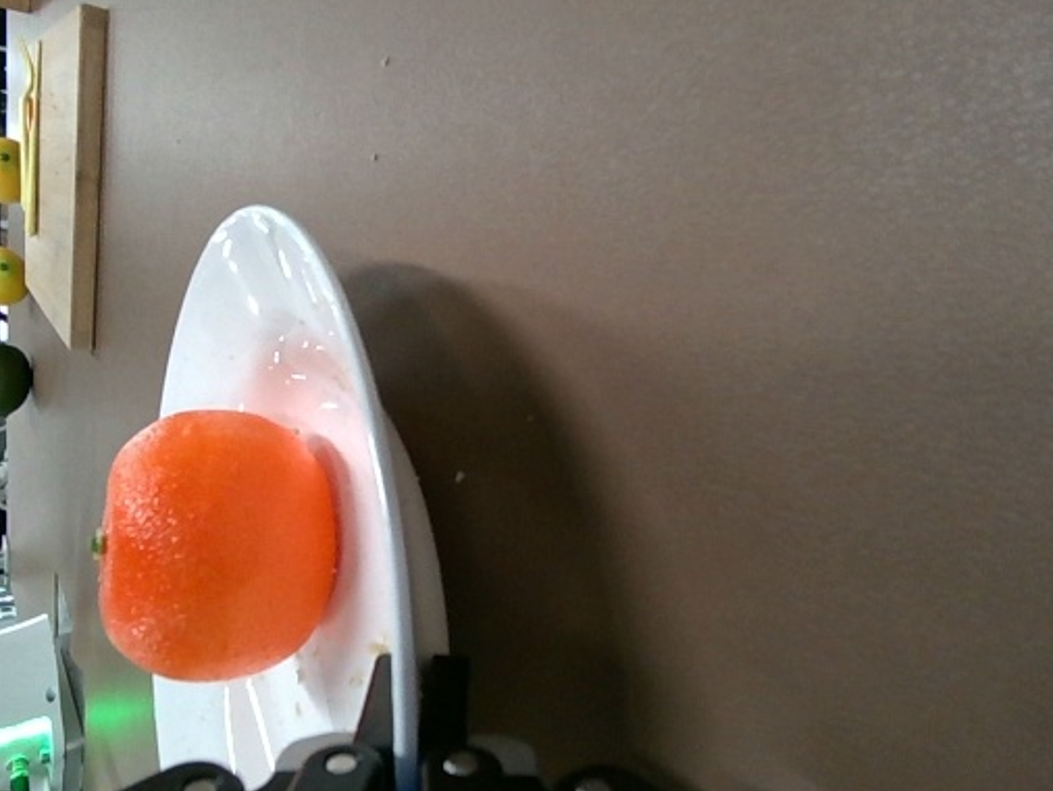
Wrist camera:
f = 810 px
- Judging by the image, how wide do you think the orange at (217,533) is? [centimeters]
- The orange at (217,533): about 5.6 cm.
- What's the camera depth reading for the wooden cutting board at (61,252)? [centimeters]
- 63.0 cm.
